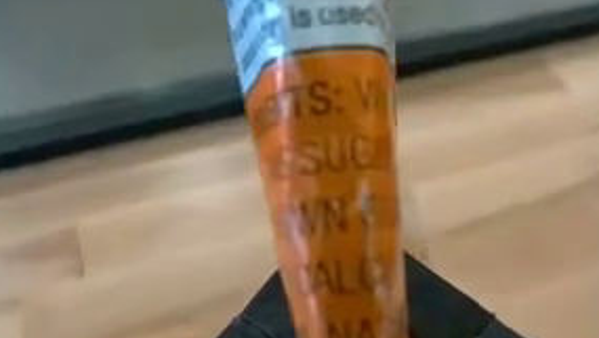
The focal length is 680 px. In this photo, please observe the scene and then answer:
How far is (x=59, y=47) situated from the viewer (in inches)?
76.79

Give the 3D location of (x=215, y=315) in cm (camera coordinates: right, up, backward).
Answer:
(-4.4, -7.6, -35.7)

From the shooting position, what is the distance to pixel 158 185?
425 millimetres

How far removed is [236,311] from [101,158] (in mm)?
153

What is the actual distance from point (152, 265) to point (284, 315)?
31.8cm

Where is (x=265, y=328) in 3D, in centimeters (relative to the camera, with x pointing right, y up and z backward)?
(-0.4, -1.7, -7.3)

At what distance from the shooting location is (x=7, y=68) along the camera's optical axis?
1.88 metres

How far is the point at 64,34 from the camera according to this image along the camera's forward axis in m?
2.00

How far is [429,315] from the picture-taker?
2.99 inches

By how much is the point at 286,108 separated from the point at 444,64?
0.47 meters

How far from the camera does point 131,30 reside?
2014 mm

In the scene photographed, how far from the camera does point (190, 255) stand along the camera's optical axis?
38.5 centimetres

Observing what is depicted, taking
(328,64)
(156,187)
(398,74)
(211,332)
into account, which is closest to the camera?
(328,64)

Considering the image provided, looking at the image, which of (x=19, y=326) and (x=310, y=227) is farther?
(x=19, y=326)

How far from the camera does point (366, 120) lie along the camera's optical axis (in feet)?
0.21

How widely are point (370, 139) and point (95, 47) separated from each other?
6.595 ft

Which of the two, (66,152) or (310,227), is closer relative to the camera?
(310,227)

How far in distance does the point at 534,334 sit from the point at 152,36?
5.877ft

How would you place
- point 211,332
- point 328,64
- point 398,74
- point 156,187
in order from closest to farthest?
point 328,64 → point 211,332 → point 156,187 → point 398,74

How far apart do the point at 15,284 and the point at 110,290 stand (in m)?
0.05

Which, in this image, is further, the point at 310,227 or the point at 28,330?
the point at 28,330

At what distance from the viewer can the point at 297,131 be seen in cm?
6.3

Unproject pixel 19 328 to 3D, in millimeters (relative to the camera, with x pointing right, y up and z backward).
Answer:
(-145, -83, -352)
